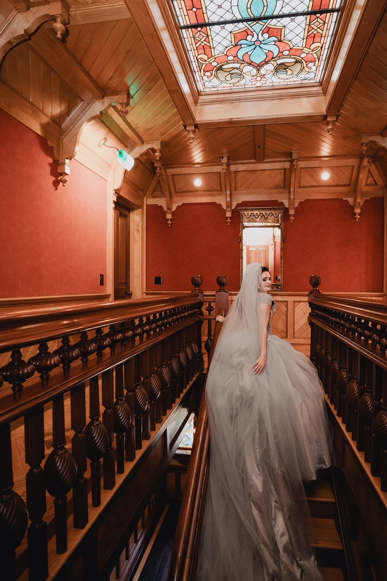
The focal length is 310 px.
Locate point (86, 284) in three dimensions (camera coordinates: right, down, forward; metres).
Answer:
(-1.50, -0.09, 4.48)

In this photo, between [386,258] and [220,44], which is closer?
[220,44]

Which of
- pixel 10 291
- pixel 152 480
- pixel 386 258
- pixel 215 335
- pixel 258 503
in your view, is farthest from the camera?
pixel 386 258

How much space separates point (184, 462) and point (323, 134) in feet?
17.0

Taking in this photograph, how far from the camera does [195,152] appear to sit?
18.5 feet

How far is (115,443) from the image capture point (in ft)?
5.76

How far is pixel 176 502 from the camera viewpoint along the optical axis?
358 cm

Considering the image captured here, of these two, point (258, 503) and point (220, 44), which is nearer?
point (258, 503)

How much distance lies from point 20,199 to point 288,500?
3468 mm

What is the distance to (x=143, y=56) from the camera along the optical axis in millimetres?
3219

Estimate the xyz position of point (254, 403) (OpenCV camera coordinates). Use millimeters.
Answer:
(404, 743, 2025)

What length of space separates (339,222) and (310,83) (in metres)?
2.60

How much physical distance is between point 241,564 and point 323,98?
16.5 feet

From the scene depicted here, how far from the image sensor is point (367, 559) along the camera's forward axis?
5.17ft

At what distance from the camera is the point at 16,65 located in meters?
2.97

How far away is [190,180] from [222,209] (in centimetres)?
88

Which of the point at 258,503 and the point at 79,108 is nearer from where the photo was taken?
the point at 258,503

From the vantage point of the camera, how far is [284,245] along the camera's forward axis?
6.08 metres

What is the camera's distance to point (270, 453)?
184 centimetres

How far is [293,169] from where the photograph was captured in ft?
18.3

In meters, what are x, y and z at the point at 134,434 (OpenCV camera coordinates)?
(-0.34, 0.85, 1.86)

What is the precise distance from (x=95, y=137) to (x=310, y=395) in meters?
4.26

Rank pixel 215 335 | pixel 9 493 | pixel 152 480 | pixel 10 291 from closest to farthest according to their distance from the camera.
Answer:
pixel 9 493, pixel 152 480, pixel 10 291, pixel 215 335
